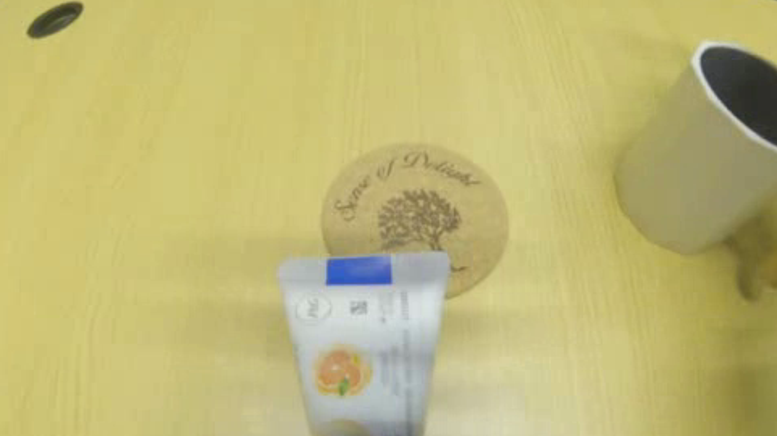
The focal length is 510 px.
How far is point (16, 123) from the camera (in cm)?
35.5
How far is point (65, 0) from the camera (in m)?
0.45
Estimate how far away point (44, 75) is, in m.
0.39
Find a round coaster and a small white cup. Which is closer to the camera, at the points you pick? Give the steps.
Round coaster: pixel (415, 199), depth ≈ 31.2 cm
Small white cup: pixel (726, 146), depth ≈ 20.7 cm
Comparison: 20.7 < 31.2
Closer: small white cup
